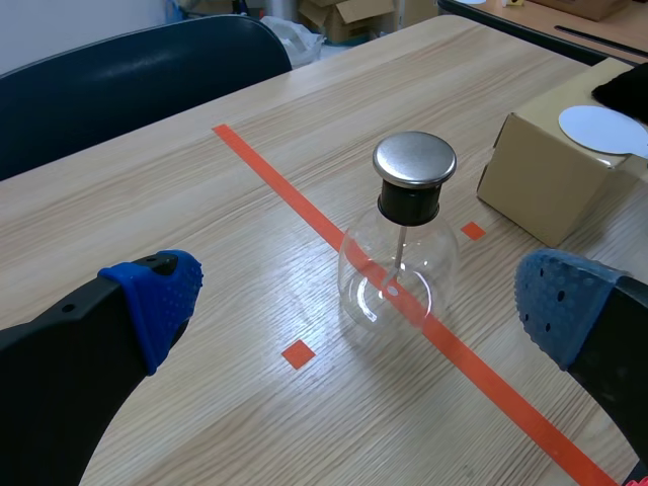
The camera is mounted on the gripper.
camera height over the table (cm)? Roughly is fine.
30
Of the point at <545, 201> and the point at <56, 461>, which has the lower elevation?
point at <545, 201>
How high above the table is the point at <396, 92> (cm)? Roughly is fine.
0
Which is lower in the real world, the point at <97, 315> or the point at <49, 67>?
point at <49, 67>
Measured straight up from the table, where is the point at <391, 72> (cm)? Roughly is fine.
0
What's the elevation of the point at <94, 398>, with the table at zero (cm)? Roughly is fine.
22
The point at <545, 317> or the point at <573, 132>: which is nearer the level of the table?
point at <573, 132>
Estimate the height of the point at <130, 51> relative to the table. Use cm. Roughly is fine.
6
